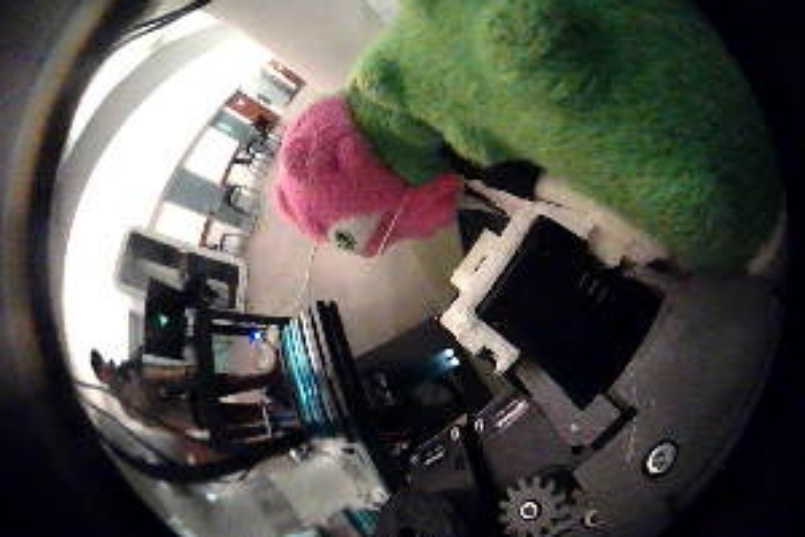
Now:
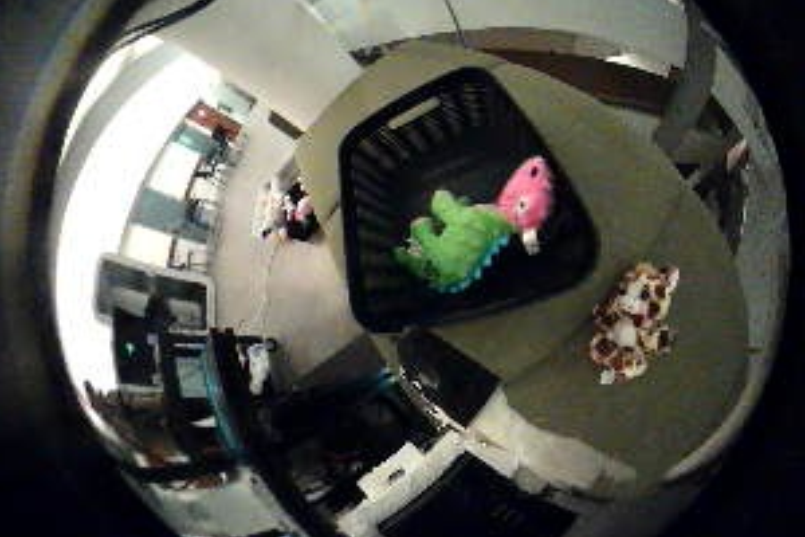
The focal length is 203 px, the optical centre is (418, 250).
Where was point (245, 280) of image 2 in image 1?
[283, 265]
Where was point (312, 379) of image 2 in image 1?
[372, 359]
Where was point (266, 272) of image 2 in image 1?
[309, 258]
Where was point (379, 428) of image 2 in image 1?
[434, 406]
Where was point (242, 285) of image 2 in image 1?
[279, 270]
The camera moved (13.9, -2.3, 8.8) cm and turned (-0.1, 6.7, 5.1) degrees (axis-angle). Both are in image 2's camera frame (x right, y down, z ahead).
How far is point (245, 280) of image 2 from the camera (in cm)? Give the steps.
In image 1: (283, 265)
Lens distortion: too large to triangulate
Estimated depth ≈ 175.9 cm
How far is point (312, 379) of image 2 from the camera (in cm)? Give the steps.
In image 1: (372, 359)
Lens distortion: too large to triangulate
Estimated depth ≈ 60.5 cm
